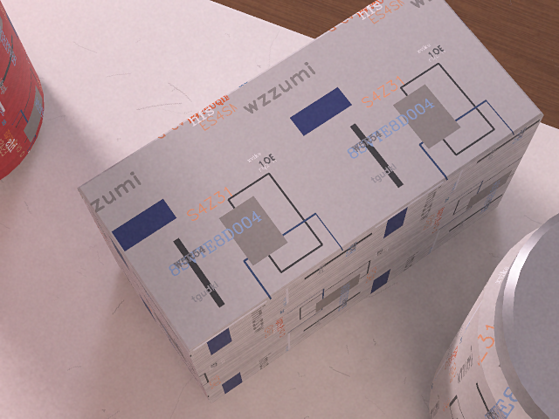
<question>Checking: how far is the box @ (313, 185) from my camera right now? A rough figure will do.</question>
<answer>30 centimetres</answer>
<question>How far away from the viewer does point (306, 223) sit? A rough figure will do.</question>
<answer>30 centimetres</answer>
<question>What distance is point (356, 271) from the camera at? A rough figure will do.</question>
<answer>32 centimetres</answer>
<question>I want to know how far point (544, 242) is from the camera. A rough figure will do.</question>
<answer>24 centimetres</answer>
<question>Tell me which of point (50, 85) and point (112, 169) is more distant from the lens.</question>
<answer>point (50, 85)</answer>
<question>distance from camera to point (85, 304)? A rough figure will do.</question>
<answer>37 centimetres</answer>
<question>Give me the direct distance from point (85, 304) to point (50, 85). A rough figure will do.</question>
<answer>9 centimetres</answer>
